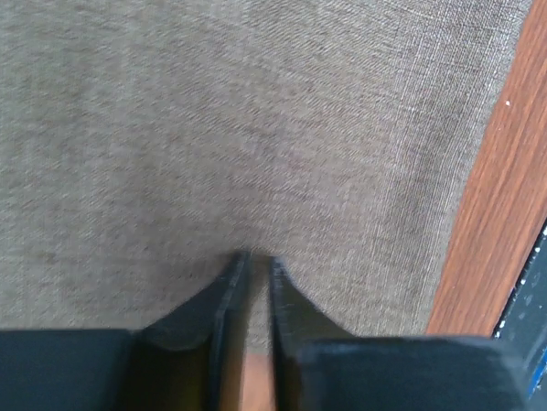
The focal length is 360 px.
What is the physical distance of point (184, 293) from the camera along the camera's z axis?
147 mm

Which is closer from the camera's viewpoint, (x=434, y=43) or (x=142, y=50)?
(x=142, y=50)

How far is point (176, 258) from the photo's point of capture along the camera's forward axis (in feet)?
0.46

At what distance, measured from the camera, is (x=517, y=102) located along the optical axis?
178 mm

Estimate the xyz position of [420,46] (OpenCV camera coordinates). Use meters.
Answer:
(0.061, -0.066, 0.147)

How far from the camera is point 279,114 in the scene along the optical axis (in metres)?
0.14

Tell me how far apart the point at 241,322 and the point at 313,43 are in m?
0.10

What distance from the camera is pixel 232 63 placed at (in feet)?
0.41

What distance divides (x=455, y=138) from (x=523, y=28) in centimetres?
6.7

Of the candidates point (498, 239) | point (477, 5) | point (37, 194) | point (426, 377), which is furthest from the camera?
point (498, 239)

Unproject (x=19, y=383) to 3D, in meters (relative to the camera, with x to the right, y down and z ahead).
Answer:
(-0.022, 0.015, 0.031)

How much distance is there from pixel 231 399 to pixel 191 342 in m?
0.05

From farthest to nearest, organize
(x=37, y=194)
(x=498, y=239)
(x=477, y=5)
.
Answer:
(x=498, y=239) → (x=477, y=5) → (x=37, y=194)

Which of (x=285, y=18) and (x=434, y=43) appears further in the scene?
(x=434, y=43)

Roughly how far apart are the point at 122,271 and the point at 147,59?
77 mm

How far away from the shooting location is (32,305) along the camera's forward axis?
0.424 ft

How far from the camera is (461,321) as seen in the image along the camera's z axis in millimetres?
218

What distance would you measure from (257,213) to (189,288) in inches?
1.64

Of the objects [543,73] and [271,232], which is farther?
[543,73]

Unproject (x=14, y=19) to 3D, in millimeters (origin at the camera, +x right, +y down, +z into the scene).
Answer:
(-75, -53, 102)

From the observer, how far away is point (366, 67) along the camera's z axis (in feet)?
0.47

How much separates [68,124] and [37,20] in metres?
0.03

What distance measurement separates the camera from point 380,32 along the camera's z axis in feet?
0.46
